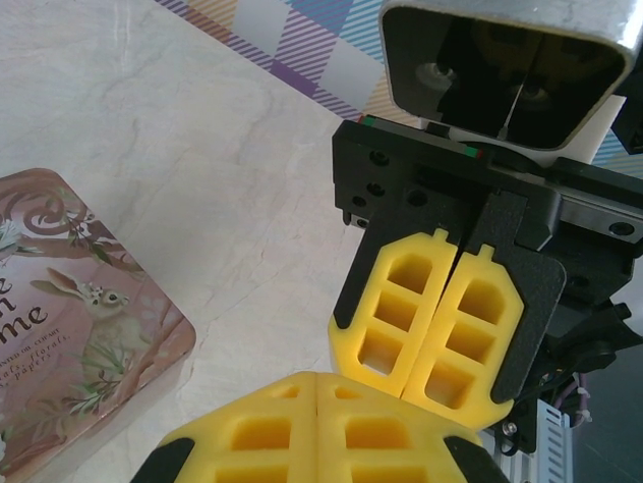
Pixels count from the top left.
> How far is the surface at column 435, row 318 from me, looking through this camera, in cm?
Its depth is about 10.7 cm.
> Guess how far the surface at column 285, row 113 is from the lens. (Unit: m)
0.578 m from the camera.
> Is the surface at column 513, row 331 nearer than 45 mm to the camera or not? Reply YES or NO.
NO
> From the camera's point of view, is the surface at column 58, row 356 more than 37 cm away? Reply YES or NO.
NO
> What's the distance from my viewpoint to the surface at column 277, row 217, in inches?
Estimated at 18.0 in.
